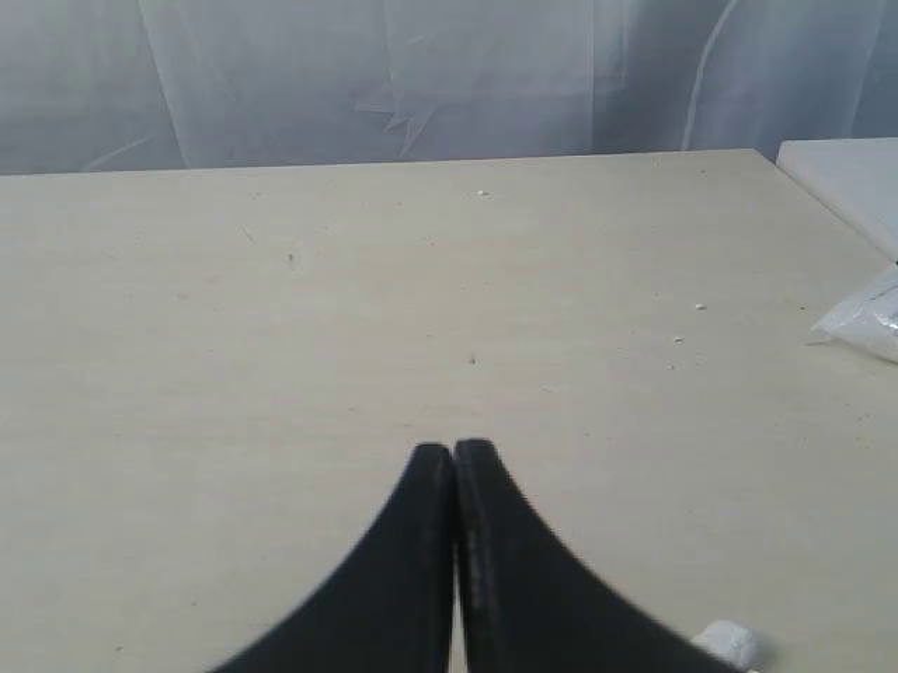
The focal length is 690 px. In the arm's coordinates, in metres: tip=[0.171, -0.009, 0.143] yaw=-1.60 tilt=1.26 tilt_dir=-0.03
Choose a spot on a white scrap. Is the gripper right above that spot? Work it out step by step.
White scrap: pixel (728, 644)
Spot straight below the gripper: below the image
Offset right in the image ≈ 0.110 m
Offset up in the image ≈ 0.054 m
Image right, in the arm's axes = (cos(yaw), sin(yaw)) = (cos(-1.60), sin(-1.60)) = (-0.029, -1.000)
Image up, in the arm's axes = (-sin(yaw), cos(yaw)) = (1.000, -0.029)
Move = offset right × image right + offset up × image up = 0.110 × (-0.029, -1.000) + 0.054 × (1.000, -0.029) = (0.051, -0.112) m
Target = tip + move = (0.171, -0.009) + (0.051, -0.112) = (0.222, -0.121) m
Distance to move = √(0.051² + (-0.112)²) = 0.123 m
Lined up (within 0.02 m)? 0.123 ≥ 0.02, so no
